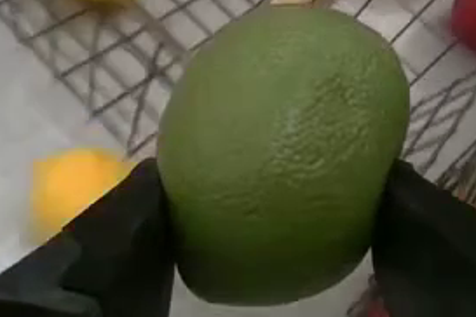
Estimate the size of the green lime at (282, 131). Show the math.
Physical size: about 5.3 cm
Edges: (226, 303), (323, 7)
Size in the image = sqrt((323 - 226)^2 + (303 - 7)^2) = 311 px
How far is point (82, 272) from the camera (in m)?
0.06
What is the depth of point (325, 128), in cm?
8.6
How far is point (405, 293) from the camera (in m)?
0.09
